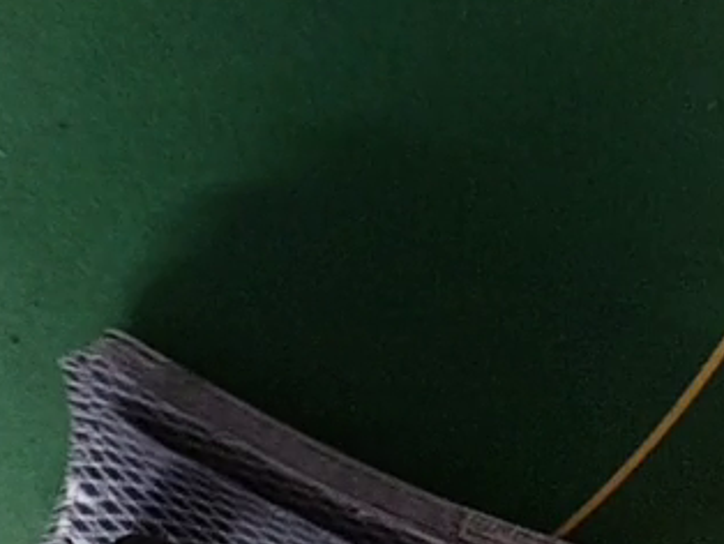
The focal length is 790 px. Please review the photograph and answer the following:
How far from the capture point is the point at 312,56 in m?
0.091

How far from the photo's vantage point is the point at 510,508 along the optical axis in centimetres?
10.9

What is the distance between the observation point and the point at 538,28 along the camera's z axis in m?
0.083

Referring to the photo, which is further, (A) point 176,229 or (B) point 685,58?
(A) point 176,229

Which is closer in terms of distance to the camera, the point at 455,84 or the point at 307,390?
the point at 455,84

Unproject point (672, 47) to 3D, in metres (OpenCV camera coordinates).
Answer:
(0.034, -0.025, 0.080)

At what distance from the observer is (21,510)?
140 millimetres

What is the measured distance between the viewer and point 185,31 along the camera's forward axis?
0.310 ft

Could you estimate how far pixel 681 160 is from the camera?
0.084m

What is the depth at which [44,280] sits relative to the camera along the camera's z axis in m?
0.116

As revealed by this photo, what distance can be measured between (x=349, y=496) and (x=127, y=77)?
2.43 inches

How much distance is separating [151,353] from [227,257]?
2.0cm

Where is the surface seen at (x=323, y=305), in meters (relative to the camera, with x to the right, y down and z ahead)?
(-0.005, 0.004, 0.104)

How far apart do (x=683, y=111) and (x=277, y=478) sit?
69mm

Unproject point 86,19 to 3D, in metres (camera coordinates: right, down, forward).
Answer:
(-0.038, -0.033, 0.098)

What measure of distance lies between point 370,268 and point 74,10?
5.3 centimetres

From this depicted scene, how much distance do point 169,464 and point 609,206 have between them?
0.217ft

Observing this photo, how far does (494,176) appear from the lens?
9.1 centimetres

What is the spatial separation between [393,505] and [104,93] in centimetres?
6.7

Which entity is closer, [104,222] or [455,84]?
[455,84]

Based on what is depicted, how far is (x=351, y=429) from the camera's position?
4.34 inches
